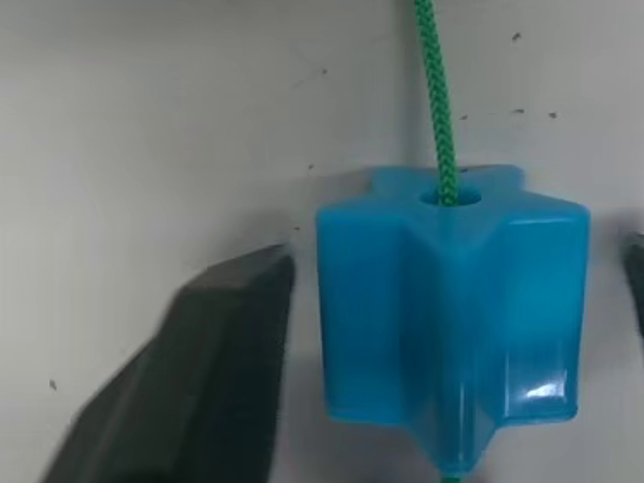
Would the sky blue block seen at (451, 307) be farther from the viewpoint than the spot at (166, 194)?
no
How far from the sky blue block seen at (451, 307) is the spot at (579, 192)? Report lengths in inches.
roughly 1.4 in
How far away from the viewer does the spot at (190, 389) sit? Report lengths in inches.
roughly 2.5 in
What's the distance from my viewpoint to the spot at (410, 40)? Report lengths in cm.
roughly 9.1 cm
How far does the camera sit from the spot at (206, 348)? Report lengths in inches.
roughly 2.7 in
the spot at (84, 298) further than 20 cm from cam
no
